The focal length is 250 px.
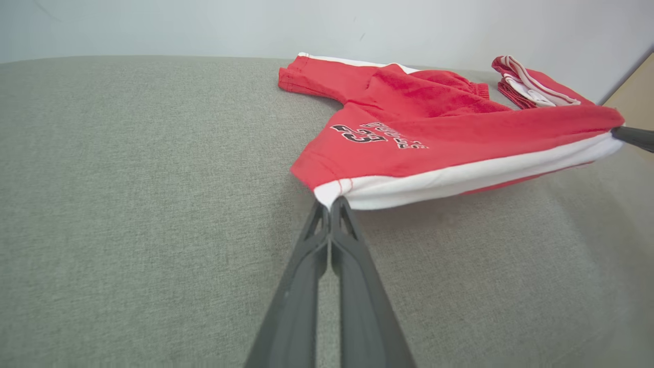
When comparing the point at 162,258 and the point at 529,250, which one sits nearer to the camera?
the point at 162,258

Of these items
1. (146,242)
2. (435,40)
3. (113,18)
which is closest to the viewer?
(146,242)

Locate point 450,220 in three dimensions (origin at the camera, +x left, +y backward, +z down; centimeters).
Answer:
(-10.7, -21.3, 3.7)

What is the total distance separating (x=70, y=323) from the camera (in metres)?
0.12

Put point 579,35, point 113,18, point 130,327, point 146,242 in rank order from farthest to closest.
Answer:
point 579,35
point 113,18
point 146,242
point 130,327

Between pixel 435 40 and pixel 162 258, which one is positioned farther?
pixel 435 40

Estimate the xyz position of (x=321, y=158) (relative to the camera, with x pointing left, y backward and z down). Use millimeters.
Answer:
(2, -124, -9)

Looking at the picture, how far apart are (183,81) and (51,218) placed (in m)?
0.19

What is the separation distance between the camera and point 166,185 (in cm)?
18.1

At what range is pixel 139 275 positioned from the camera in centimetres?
14.2

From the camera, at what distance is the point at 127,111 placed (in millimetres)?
227

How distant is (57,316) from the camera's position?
12.2cm

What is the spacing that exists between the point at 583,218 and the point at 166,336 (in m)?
0.38

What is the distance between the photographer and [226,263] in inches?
6.11

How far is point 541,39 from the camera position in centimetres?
73.4

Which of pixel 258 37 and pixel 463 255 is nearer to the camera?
pixel 463 255

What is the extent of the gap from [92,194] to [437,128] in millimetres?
265

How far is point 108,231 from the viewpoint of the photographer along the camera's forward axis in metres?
0.15

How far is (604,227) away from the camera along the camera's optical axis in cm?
25.3

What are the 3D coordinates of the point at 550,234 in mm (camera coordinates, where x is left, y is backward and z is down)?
(-213, -229, 54)

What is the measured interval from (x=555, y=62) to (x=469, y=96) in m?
0.91

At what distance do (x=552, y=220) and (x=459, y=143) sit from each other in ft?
0.50

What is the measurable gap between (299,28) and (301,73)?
27.8 cm
